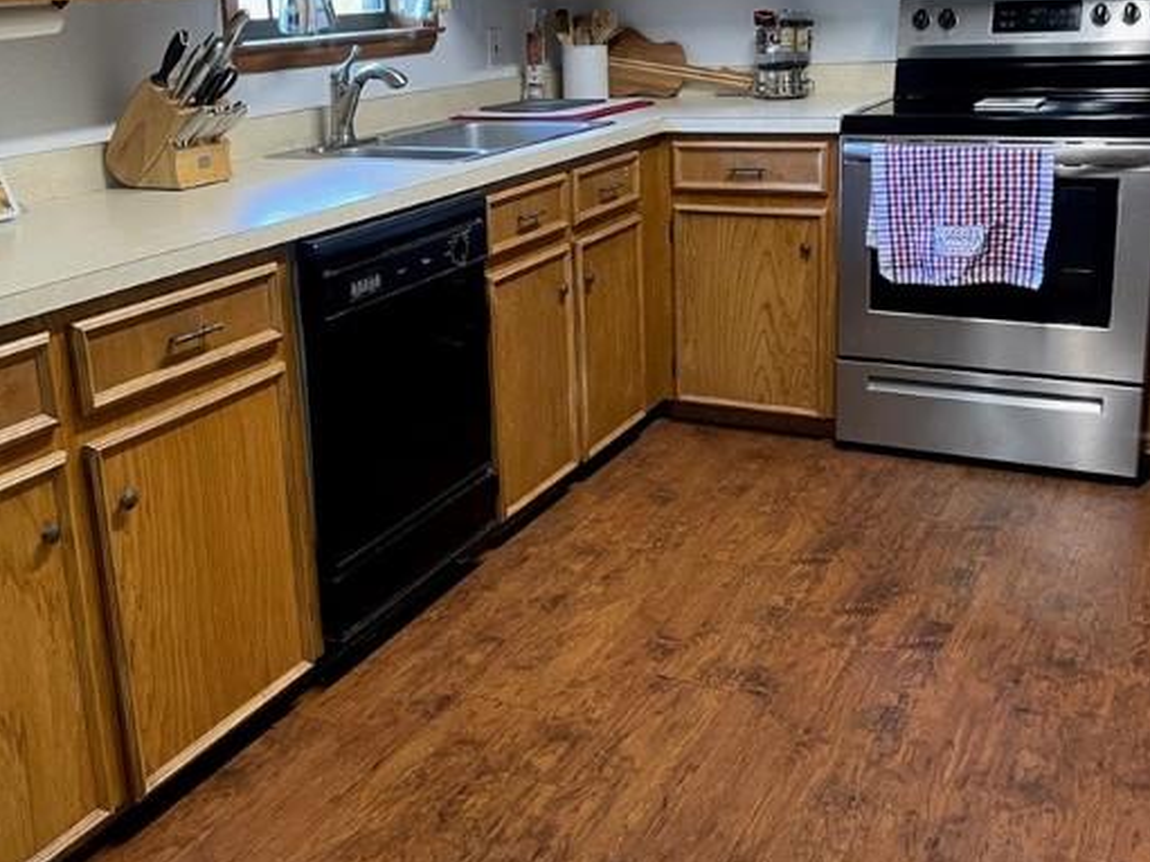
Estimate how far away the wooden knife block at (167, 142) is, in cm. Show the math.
Edges: (103, 151), (230, 151)
Real size ≈ 25.5 cm
Apparent size = 230 - 103 = 127 px
Focal length ≈ 1280 px
Depth = focal length * real size / apparent size = 1280 * 25.5 / 127 = 257.0 cm
